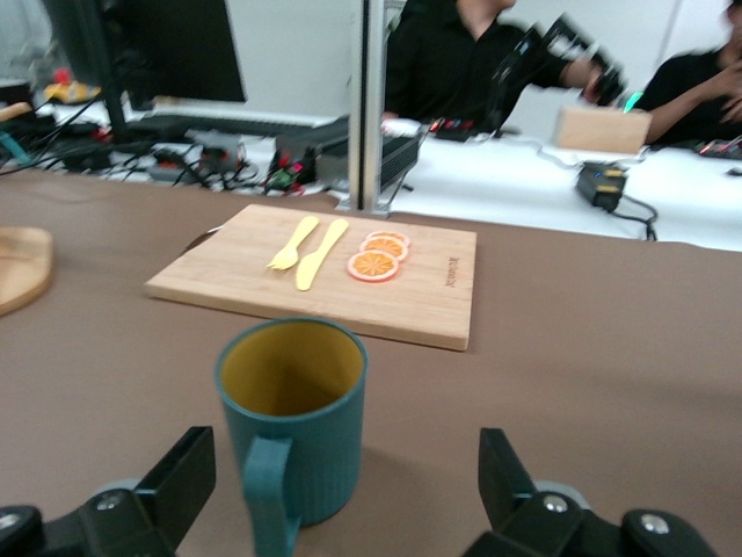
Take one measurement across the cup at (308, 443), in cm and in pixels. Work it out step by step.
True size ≈ 11.9 cm
Edge pixels: (279, 319), (326, 518)
Size in pixels = √((326 - 279)² + (518 - 319)²) = 204 px
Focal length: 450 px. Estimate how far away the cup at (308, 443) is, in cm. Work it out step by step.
Depth = focal length · true size / size in pixels = 450 · 11.9 / 204 = 26.2 cm
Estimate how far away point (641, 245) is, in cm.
62.7
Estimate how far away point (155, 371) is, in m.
0.37
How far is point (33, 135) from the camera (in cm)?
90.7
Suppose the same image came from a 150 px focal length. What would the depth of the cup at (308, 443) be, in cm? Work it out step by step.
Depth = focal length · true size / size in pixels = 150 · 11.9 / 204 = 8.8 cm
